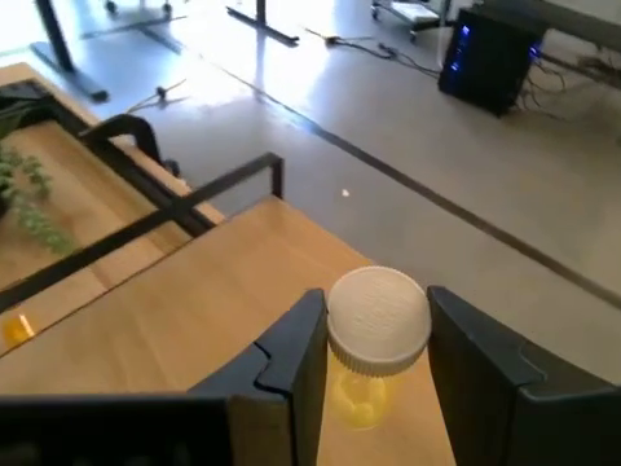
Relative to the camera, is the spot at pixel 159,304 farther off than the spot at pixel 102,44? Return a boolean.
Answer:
False
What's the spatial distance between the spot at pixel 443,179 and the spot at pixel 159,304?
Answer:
1.98 metres.
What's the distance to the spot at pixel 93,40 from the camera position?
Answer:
2.80 metres.
